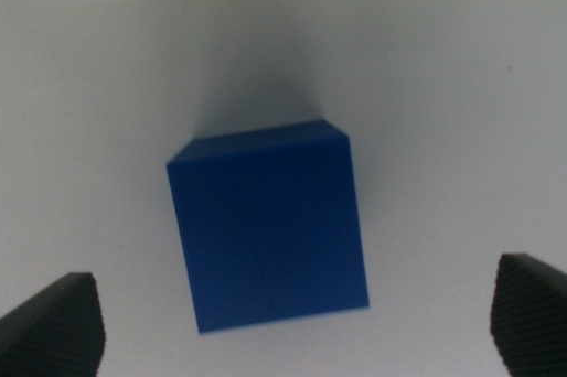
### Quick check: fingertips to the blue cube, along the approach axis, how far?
22 millimetres

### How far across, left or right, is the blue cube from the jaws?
left 6 millimetres

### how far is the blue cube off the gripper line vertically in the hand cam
up 6 millimetres

